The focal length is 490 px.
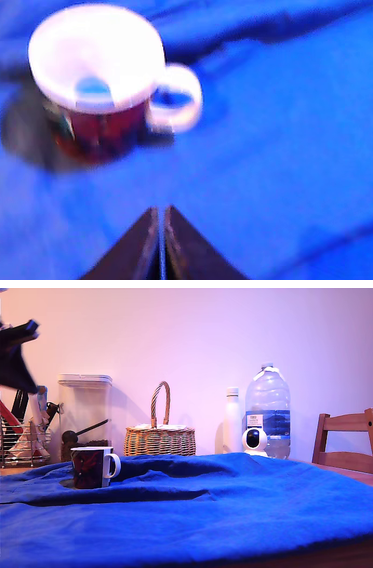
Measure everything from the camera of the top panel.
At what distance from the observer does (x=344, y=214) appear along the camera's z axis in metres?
0.32

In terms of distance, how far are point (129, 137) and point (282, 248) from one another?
11.8 centimetres

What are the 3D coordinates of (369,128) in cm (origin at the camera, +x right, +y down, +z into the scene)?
(13.6, -0.9, 38.1)

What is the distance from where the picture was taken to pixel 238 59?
1.300 ft

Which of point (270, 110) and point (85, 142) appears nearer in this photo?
point (85, 142)

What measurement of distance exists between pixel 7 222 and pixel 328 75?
275 mm

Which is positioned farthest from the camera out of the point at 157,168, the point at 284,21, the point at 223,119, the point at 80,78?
the point at 284,21

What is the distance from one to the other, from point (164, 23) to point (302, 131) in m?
0.13

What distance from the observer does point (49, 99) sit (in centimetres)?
27.9

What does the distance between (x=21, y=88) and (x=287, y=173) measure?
0.20m

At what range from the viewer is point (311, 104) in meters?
0.39

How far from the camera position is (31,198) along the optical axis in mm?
302

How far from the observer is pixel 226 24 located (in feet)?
1.22

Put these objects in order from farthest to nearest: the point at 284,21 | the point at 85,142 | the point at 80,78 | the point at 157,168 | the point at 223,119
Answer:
the point at 284,21, the point at 223,119, the point at 157,168, the point at 85,142, the point at 80,78

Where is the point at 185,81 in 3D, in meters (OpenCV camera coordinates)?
(-0.001, -0.037, 0.305)

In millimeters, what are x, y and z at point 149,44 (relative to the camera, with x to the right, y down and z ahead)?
(-23, -59, 298)

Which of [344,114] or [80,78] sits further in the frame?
[344,114]

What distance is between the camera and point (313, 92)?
397 mm

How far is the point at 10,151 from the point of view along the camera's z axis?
0.32m

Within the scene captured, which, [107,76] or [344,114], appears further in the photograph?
[344,114]

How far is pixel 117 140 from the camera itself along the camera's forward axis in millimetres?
316

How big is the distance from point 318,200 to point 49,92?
0.19 metres

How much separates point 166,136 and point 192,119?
0.097 feet
